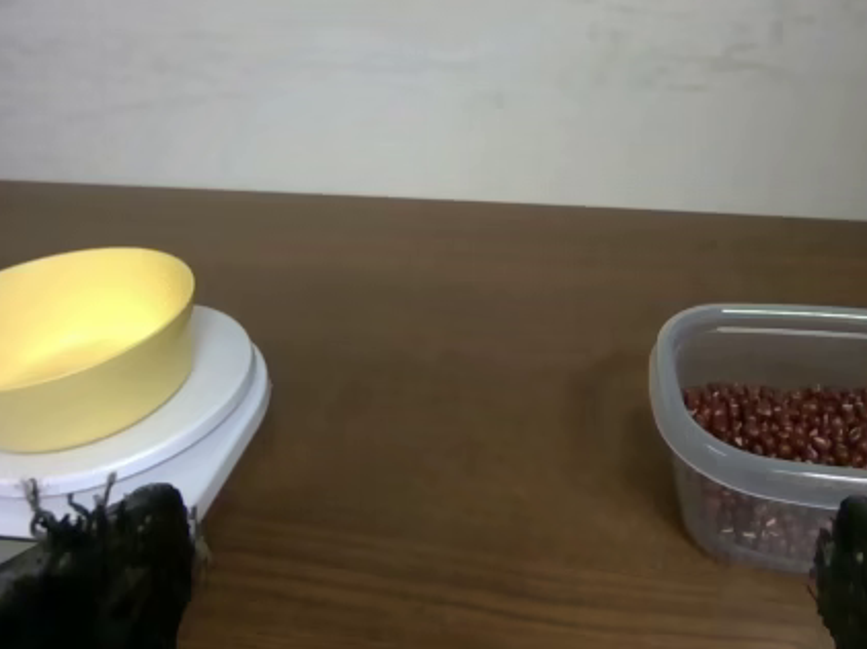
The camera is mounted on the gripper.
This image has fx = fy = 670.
Operator: How much more must the gripper move forward for its fingers to be level with the container at (759, 504)? Give it in centimeters. No need to be exact. Reply in plain English.
Robot: Still 12 centimeters.
Operator: The bowl at (42, 354): left or right of the hand? Reply in plain English.
Robot: Left.
Operator: Distance the end effector must still advance to come level with the bowl at (42, 354)? Give it in centimeters. No need to be exact. Reply in plain English.
Robot: Roughly 22 centimeters ahead of the tips.
Operator: how far is the container at (759, 504) off the gripper centerline, left or right? Give it in centimeters. No need to be exact. Reply in plain English.
Robot: Something like 9 centimeters right.
